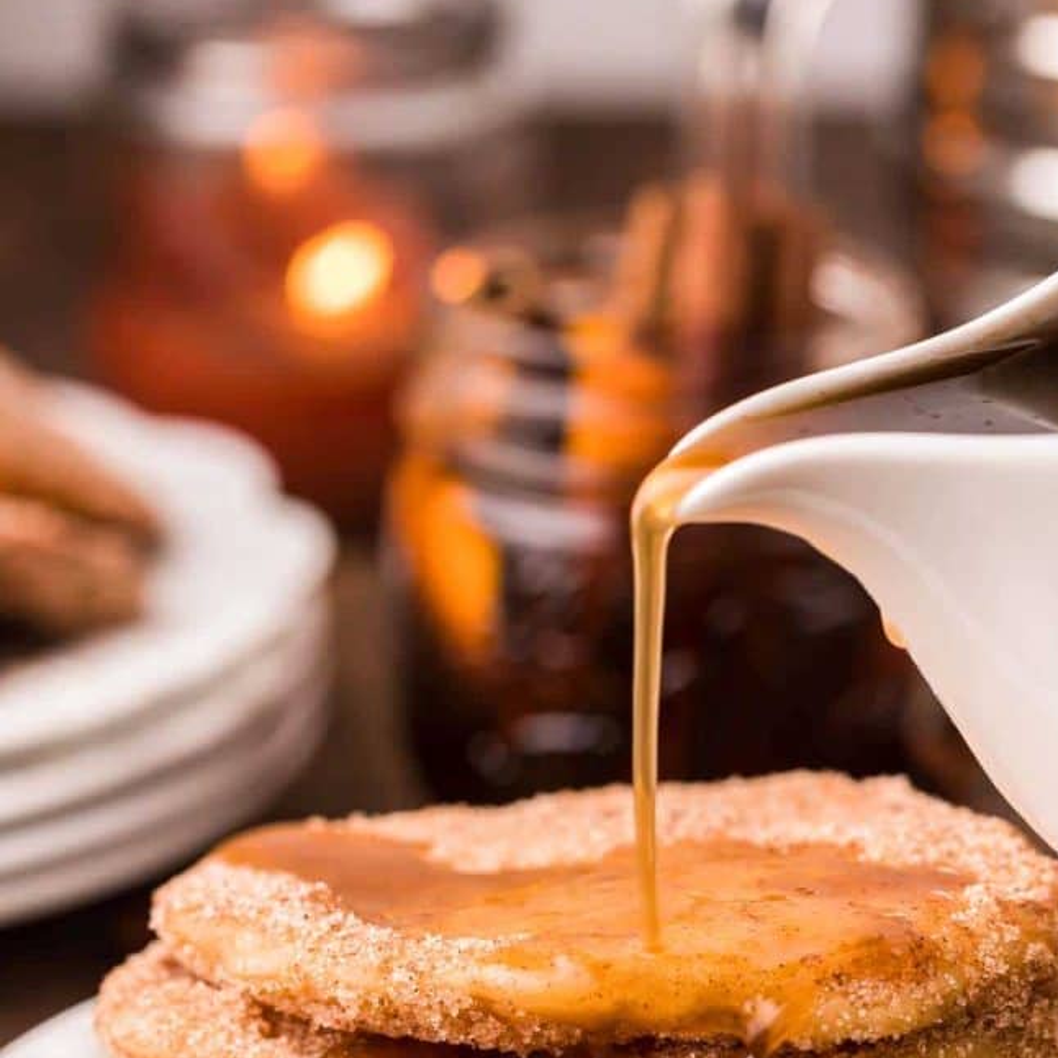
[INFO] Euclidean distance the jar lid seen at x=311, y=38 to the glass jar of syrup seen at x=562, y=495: 30.5 cm
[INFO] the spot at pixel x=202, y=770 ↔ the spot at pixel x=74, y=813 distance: 3.2 cm
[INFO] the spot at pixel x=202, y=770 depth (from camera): 72.6 cm
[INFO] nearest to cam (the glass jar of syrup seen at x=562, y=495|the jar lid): the glass jar of syrup
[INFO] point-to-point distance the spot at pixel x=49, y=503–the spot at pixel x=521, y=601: 9.2 cm
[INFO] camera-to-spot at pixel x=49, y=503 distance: 77.4 cm
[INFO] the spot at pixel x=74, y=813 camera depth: 70.1 cm
